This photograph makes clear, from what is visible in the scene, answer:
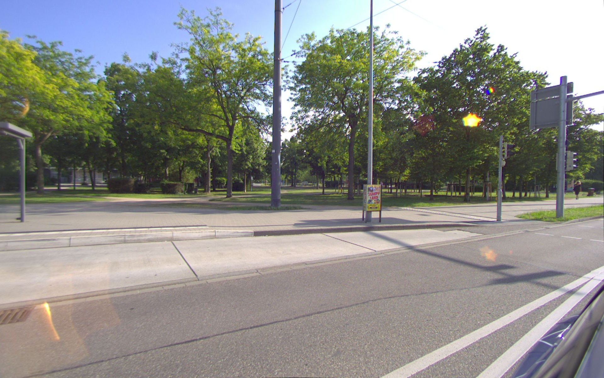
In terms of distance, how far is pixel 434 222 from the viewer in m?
10.8

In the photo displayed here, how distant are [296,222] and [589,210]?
55.6 ft

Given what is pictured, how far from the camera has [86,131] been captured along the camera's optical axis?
1241 inches

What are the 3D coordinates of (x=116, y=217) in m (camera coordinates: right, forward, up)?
(-5.98, 10.32, -1.01)

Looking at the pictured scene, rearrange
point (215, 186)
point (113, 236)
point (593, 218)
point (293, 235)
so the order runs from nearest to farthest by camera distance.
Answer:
1. point (113, 236)
2. point (293, 235)
3. point (593, 218)
4. point (215, 186)

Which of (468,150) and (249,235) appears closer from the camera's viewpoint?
(249,235)

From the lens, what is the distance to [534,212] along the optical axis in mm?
15344

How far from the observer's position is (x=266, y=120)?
20.9m

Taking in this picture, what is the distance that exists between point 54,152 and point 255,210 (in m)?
35.4

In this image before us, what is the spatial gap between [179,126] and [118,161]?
20.1 m

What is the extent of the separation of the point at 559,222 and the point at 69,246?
16776 millimetres

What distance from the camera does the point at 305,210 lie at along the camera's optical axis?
1422 cm

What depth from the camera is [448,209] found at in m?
15.9

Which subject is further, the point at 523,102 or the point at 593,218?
the point at 523,102

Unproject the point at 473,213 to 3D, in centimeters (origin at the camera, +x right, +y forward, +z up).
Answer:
(826, 1467, -127)

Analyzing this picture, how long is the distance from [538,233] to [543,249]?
10.2 feet

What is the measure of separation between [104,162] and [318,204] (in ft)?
131

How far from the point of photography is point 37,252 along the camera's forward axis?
19.4 feet

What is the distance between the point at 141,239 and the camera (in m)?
7.12

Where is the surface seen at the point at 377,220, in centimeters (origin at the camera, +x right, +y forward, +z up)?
(280, 1106, -118)

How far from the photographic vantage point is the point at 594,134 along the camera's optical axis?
28547 millimetres

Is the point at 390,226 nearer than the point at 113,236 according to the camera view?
No

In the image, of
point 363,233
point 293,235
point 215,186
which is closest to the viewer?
point 293,235
